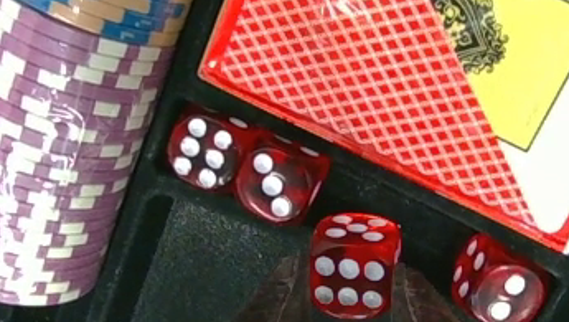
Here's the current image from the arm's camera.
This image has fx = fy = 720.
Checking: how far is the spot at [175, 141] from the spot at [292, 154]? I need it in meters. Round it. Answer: 0.03 meters.
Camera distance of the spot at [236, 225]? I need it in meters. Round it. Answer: 0.19 meters.
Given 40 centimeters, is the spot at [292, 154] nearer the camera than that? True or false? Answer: True.
